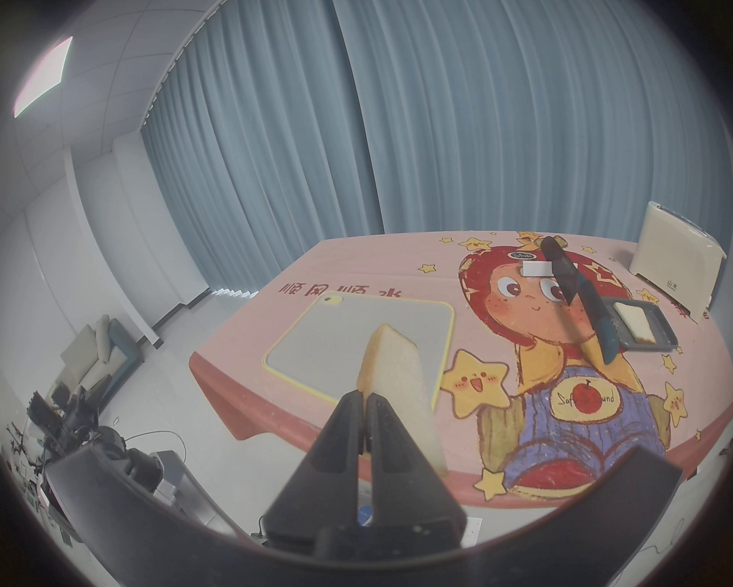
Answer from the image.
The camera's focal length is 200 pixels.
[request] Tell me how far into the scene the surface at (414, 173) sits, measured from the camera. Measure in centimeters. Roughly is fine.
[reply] I'd estimate 89cm.
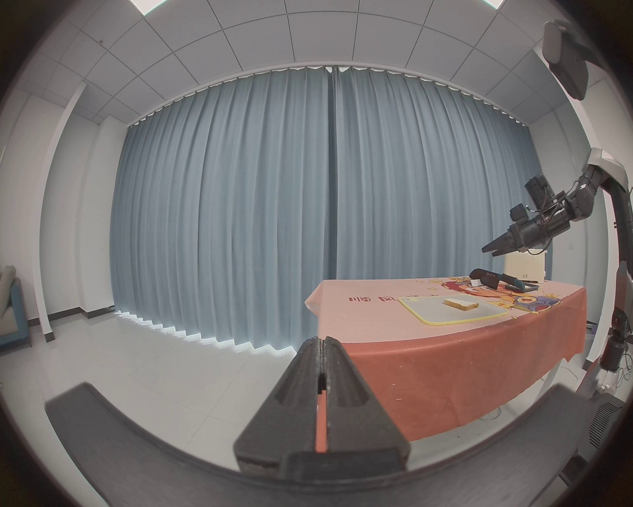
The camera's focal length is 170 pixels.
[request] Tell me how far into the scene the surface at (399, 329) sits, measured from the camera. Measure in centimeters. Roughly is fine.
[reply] I'd estimate 28cm.
